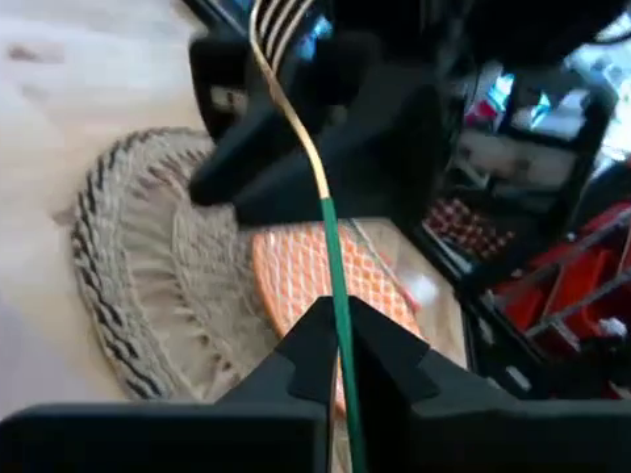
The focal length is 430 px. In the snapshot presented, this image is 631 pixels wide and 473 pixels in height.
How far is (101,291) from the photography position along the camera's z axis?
0.217 meters

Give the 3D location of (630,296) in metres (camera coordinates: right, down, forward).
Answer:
(1.361, 0.259, 1.877)

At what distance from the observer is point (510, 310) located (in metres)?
2.255

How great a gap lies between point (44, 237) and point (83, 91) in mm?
167

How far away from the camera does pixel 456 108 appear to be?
16.5 centimetres

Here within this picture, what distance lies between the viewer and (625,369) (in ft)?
2.202

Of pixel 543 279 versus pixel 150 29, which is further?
pixel 543 279

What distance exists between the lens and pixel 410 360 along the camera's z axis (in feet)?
0.229

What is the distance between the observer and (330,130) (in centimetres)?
15.3

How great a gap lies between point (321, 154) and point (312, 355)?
0.289 feet

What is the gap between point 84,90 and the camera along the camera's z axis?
1.085 ft

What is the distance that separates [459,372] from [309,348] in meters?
0.025

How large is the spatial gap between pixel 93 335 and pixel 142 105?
251 mm

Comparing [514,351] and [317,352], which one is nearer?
[317,352]

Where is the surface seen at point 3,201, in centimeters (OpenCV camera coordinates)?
(-16.1, -1.8, 21.2)

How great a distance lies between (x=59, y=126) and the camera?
28.2 cm

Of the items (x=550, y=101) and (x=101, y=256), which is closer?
(x=550, y=101)

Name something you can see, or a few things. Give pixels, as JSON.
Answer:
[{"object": "green-handled fork", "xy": [335, 255]}]
